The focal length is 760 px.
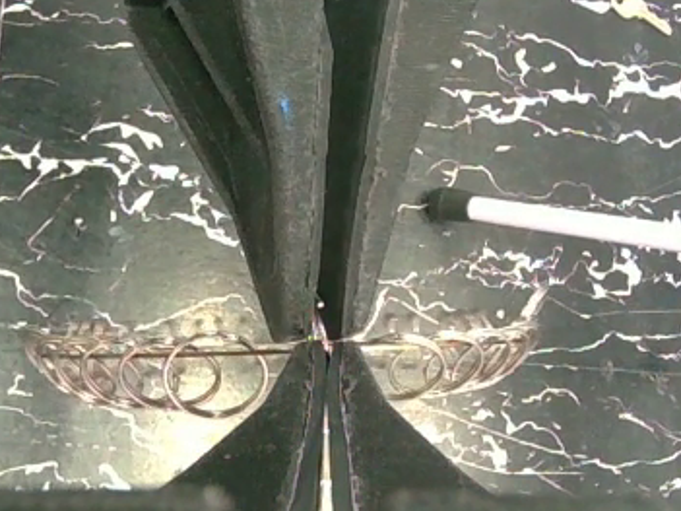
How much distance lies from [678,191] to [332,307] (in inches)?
17.02

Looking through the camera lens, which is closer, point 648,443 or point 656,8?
point 648,443

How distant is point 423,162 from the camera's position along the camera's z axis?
451 millimetres

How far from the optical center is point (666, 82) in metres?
0.527

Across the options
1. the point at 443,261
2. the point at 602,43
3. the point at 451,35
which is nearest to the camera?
the point at 451,35

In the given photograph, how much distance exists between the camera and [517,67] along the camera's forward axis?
485 millimetres

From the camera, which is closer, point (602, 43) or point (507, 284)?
point (507, 284)

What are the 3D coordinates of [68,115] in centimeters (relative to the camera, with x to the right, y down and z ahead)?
(-13.8, -7.1, 38.6)

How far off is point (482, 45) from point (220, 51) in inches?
14.55

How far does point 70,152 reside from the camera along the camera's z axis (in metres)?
0.383

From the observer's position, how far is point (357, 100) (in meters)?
0.136

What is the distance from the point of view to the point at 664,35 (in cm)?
53.3

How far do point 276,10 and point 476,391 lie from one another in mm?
358

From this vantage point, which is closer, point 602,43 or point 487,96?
point 487,96

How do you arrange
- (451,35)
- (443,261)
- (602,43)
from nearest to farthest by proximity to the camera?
(451,35)
(443,261)
(602,43)

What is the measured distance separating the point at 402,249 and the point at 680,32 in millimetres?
276

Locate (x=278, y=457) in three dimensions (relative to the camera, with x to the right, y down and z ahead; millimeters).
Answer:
(-7, 23, 88)

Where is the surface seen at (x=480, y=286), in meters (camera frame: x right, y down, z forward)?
(0.083, 0.018, 0.452)

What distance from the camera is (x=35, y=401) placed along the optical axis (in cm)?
36.0

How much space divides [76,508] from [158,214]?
0.371m

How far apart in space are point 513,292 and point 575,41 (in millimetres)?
178

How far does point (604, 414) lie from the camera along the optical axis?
1.535 ft

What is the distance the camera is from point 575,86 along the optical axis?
1.637ft
